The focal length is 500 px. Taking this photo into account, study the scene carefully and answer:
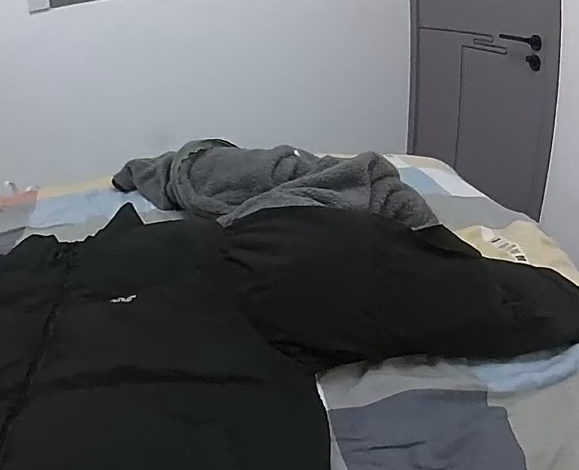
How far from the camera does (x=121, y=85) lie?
6.173ft

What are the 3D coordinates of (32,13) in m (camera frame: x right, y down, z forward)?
(-0.934, -0.935, 1.653)

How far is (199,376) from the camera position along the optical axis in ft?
1.459

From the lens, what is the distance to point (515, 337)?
0.538 meters

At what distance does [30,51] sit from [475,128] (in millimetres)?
1708

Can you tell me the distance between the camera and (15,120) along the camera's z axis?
1793 millimetres

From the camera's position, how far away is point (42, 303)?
1.860 ft

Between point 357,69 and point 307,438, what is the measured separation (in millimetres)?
1971

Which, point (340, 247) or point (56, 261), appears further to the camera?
point (56, 261)

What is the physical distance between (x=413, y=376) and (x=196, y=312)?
24.3 cm

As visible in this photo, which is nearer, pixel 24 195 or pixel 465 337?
pixel 465 337

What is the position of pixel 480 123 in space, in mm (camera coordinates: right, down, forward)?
(713, -440, 1744)

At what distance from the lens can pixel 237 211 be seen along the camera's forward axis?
75.2 centimetres

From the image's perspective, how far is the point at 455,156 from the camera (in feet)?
6.367

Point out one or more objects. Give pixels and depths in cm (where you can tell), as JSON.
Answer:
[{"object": "crumpled grey fleece garment", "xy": [268, 184]}, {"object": "grey door", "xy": [488, 13], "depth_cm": 156.3}]

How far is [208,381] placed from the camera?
442mm

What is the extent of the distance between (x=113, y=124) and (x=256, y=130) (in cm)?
59.3

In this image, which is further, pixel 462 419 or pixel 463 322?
pixel 463 322
